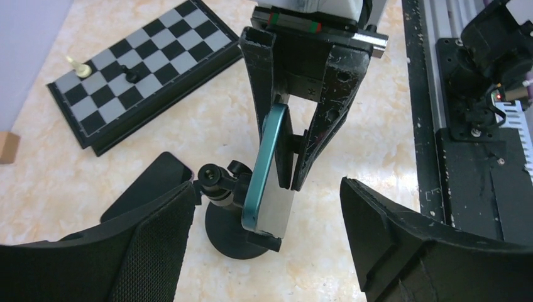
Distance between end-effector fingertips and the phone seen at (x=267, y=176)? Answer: The distance separating the phone seen at (x=267, y=176) from the fingertips is 1.3 centimeters.
